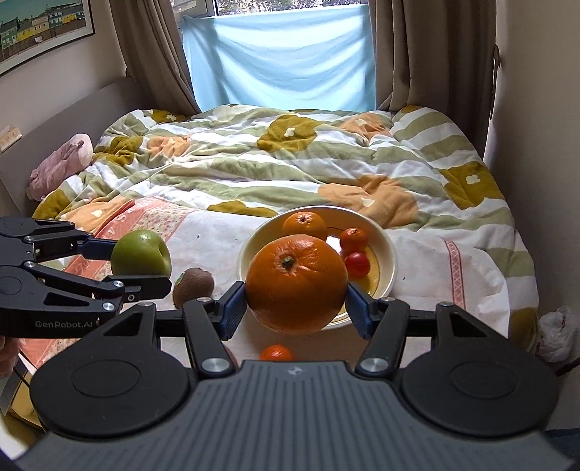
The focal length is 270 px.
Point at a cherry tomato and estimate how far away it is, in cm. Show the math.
Position in the image: (357, 262)
Opposite edges: (353, 252), (362, 277)
Size in the image = sqrt((362 - 353)^2 + (277 - 252)^2) = 27 px
Physical size: about 3.3 cm
Distance = focal length * physical size / size in the image = 270 * 3.3 / 27 = 33.0 cm
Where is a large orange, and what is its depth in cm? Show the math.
Position in the image: (297, 280)
Opposite edges: (245, 284), (346, 284)
Size in the image = 346 - 245 = 101 px
Physical size: about 4.8 cm
Distance = focal length * physical size / size in the image = 270 * 4.8 / 101 = 12.8 cm
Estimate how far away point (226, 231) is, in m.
0.43
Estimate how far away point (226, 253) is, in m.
0.39
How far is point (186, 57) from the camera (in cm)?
140.7
